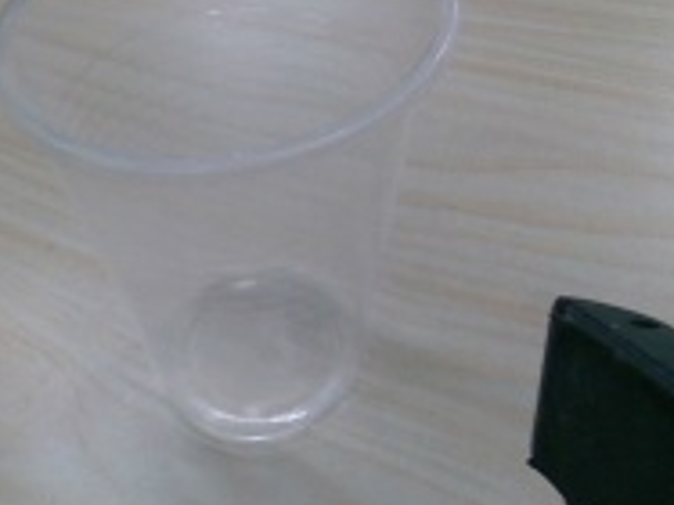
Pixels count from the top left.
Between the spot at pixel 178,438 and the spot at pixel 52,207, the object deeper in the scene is the spot at pixel 52,207.
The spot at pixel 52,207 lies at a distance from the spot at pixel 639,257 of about 16 cm.
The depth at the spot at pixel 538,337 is 19 cm.
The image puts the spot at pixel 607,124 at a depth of 24 cm.
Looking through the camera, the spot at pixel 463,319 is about 19 cm away.
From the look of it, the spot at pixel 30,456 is 17 cm from the camera.
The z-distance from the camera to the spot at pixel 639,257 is 21 cm.
